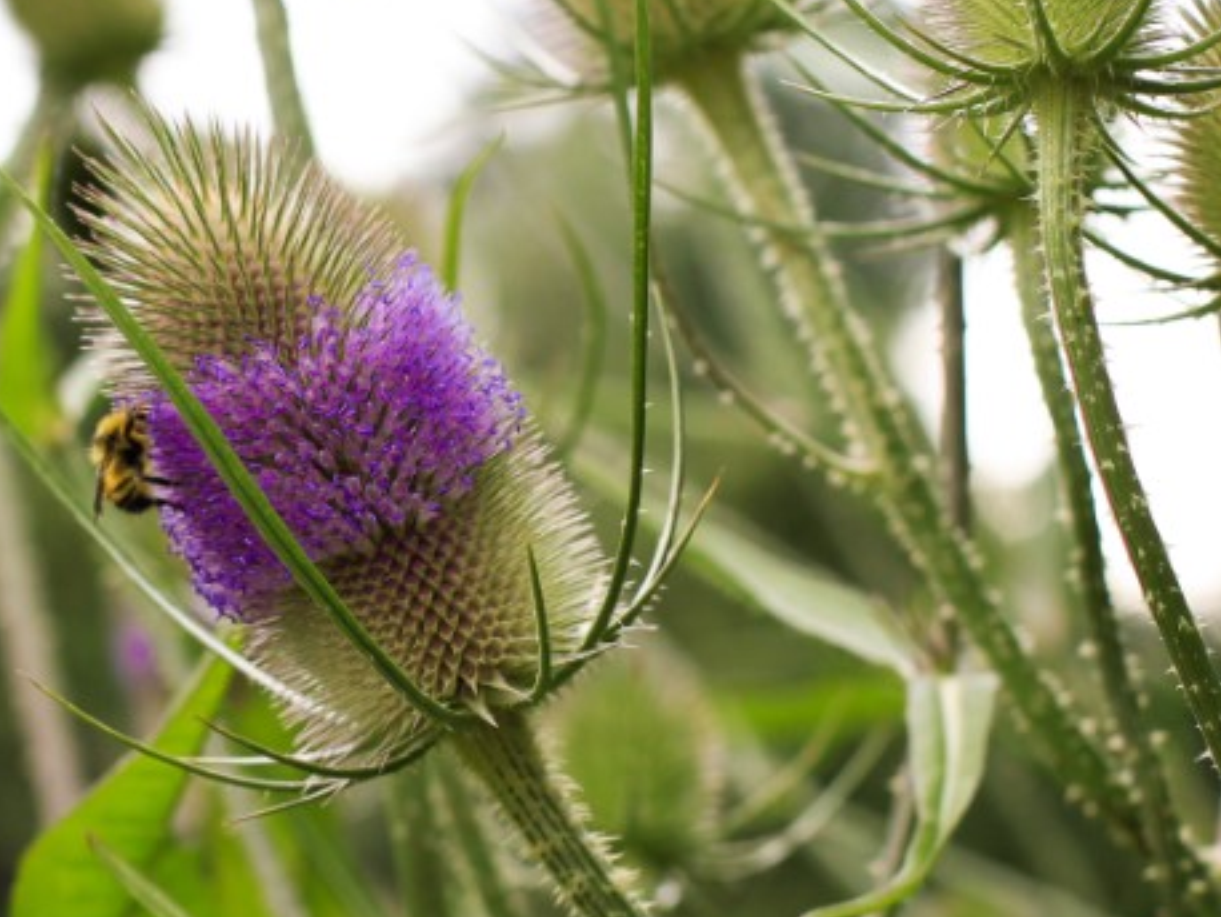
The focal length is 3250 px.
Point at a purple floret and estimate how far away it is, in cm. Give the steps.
Location: (334, 435)
Edge pixels: (169, 539), (475, 342)
Apparent span = sqrt((475 - 169)^2 + (539 - 342)^2) = 364 px
Actual span ≈ 4.0 cm
Depth = focal length * actual span / apparent span = 3250 * 4.0 / 364 = 35.7 cm
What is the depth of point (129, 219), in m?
0.358
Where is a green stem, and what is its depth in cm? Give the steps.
Location: (886, 419)
Edge pixels: (699, 62), (1126, 830)
Apparent span = sqrt((1126 - 699)^2 + (830 - 62)^2) = 879 px
Actual span ≈ 11.4 cm
Depth = focal length * actual span / apparent span = 3250 * 11.4 / 879 = 42.2 cm
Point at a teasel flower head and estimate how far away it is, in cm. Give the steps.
Location: (334, 441)
Edge pixels: (153, 121), (494, 707)
Apparent span = sqrt((494 - 153)^2 + (707 - 121)^2) = 678 px
Actual span ≈ 7.4 cm
Depth = focal length * actual span / apparent span = 3250 * 7.4 / 678 = 35.5 cm
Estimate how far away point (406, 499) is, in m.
0.356
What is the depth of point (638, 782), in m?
0.559
